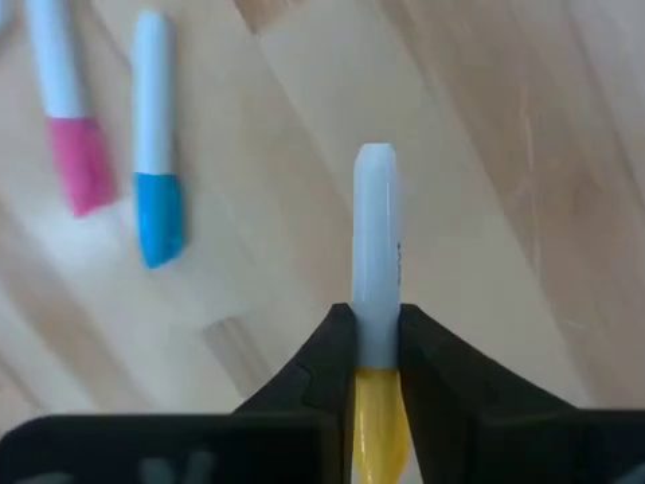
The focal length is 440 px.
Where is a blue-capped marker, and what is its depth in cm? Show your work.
Pixel: (157, 182)
Edges: (134, 140), (172, 138)
Size in the image = √((172 - 134)² + (140 - 138)²) = 38 px
Actual size ≈ 1.3 cm
Depth = focal length · actual size / size in the image = 440 · 1.3 / 38 = 15.1 cm
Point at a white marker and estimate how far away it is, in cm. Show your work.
Pixel: (375, 304)
Edges: (375, 144), (375, 367)
Size in the image = 367 - 144 = 223 px
Actual size ≈ 5.0 cm
Depth = focal length · actual size / size in the image = 440 · 5.0 / 223 = 9.9 cm
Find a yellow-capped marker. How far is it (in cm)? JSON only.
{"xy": [380, 430], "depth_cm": 9.8}
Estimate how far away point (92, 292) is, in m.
0.19
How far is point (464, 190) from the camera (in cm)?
13.0
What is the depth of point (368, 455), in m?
0.10
